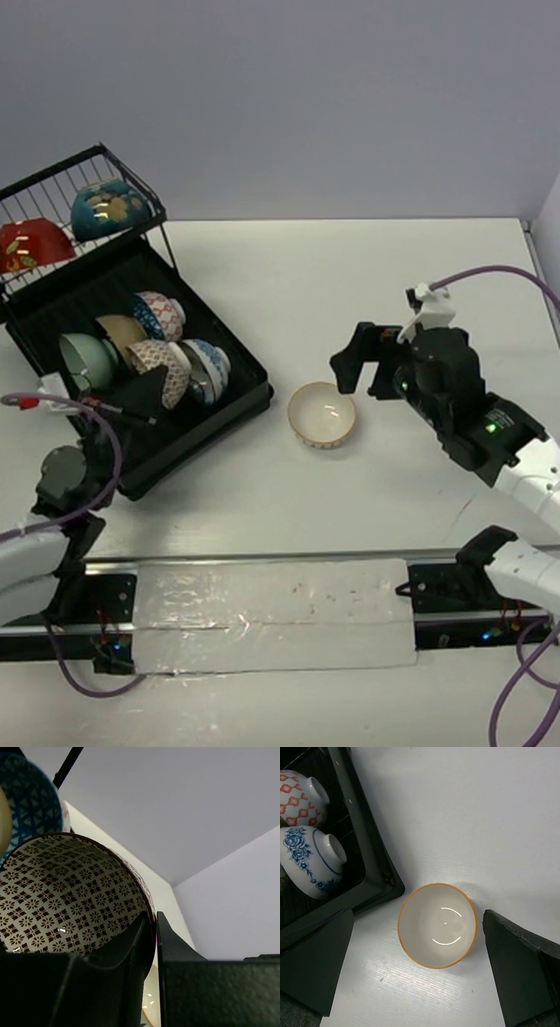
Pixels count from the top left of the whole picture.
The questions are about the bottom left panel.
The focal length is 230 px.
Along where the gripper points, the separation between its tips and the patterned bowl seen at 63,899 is 3 centimeters.
